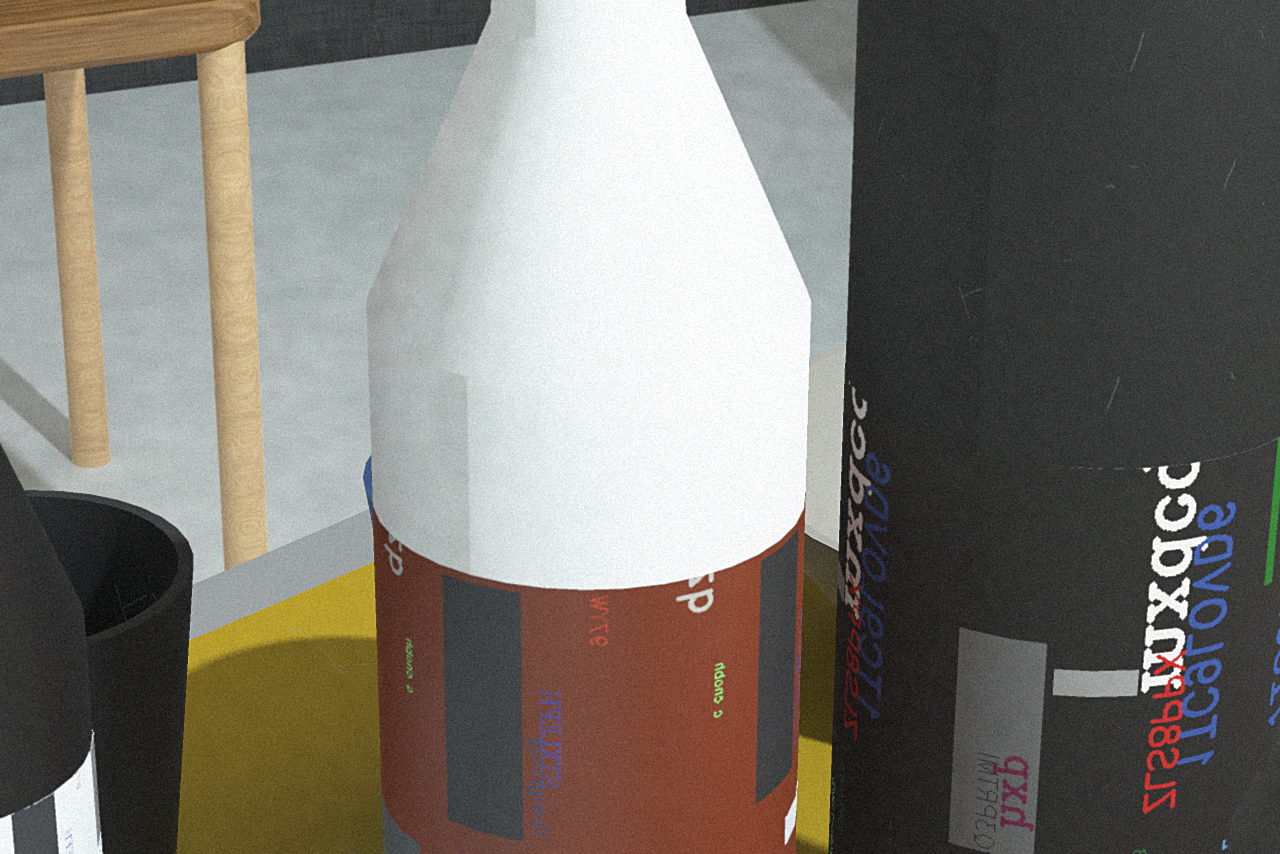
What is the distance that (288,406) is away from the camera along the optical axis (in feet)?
8.107

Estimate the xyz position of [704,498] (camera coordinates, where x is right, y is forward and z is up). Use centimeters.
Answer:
(1.1, 53.2, -1.2)

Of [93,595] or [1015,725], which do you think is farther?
[93,595]

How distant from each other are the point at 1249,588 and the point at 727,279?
0.125m

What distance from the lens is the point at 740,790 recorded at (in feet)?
1.843

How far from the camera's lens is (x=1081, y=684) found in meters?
0.583

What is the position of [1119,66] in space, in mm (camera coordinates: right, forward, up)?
(79, 535, 60)

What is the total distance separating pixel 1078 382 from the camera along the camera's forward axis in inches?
22.01

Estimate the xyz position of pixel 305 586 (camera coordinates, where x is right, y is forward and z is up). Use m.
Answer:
(-0.090, 0.865, -0.043)

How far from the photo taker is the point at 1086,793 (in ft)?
1.943

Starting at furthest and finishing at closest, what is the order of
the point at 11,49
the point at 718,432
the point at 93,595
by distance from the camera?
the point at 11,49
the point at 93,595
the point at 718,432

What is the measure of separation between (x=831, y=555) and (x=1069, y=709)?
0.614 feet

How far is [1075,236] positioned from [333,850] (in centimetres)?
27.3

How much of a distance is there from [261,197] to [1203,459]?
2.371 metres

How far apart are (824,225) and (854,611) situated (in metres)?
2.235

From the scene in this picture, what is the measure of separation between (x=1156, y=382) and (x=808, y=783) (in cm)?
23.5

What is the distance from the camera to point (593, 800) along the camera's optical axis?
0.550 meters

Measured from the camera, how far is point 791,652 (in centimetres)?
56.6

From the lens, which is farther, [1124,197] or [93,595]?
[93,595]

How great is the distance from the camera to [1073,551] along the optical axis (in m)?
0.572

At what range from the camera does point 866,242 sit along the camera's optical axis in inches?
22.87

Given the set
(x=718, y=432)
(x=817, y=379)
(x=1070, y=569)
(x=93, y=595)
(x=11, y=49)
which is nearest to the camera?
(x=718, y=432)
